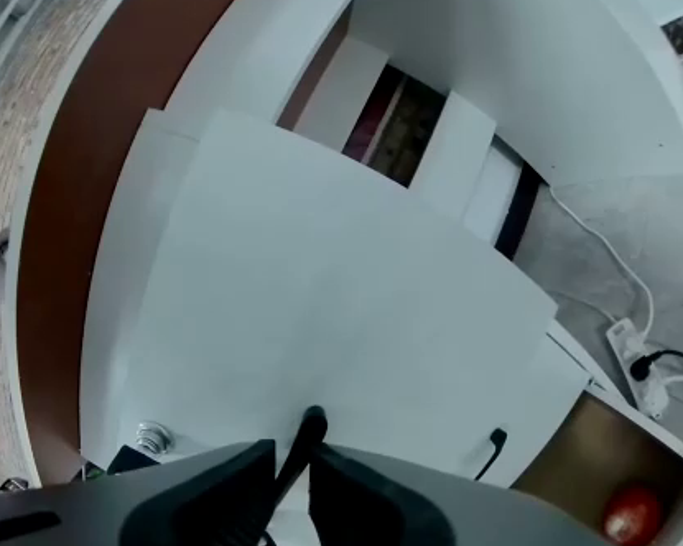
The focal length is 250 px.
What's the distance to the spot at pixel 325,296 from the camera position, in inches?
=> I'd estimate 5.9 inches.
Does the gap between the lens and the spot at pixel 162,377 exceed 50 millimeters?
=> yes
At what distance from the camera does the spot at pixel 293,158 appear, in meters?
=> About 0.140 meters.
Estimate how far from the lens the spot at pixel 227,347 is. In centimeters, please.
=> The spot at pixel 227,347 sits about 14.1 centimeters away.
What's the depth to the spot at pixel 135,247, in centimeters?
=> It's 12.5 centimeters away.
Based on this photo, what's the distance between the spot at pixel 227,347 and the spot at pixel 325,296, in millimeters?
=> Roughly 70 millimeters in a straight line.
